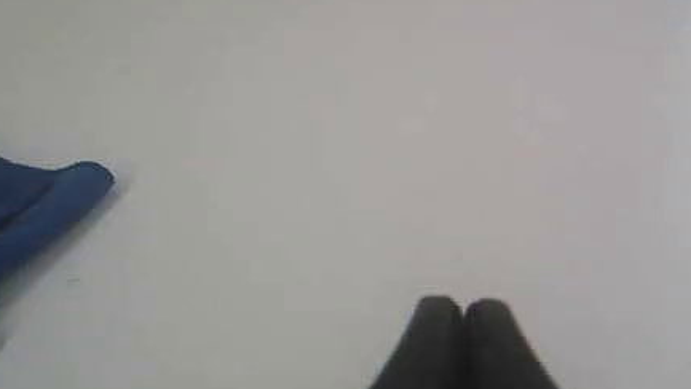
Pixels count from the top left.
Seen from the wrist camera, the towel located at 16,216 is offset from the fingertips by 20.9 cm to the left.
Measured along the approach axis, the fingertips are short of the towel located at 16,216 by 24.5 cm.
